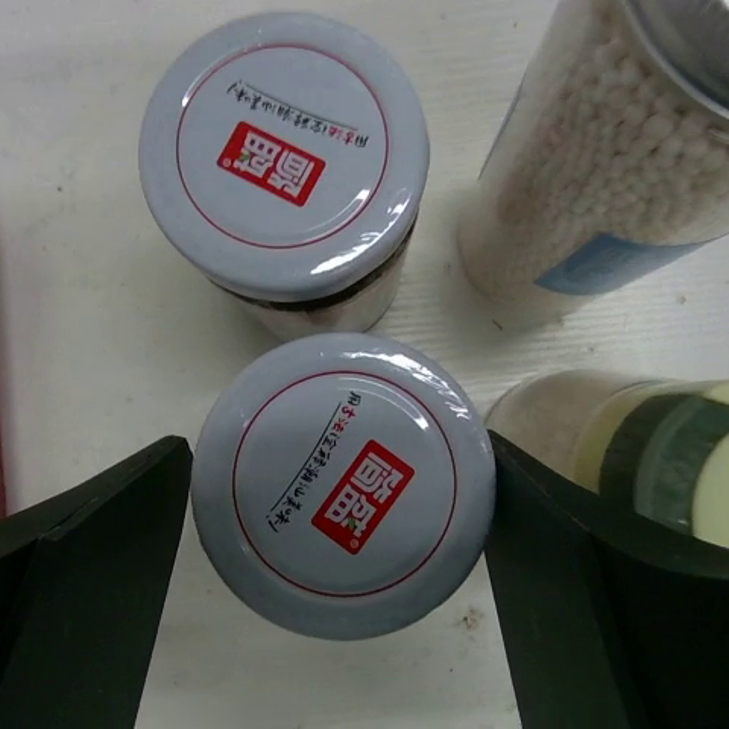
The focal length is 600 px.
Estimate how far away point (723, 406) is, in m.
0.108
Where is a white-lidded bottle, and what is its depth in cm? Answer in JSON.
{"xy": [287, 151], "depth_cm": 12.3}
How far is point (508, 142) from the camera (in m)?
0.145
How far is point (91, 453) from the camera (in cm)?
21.5
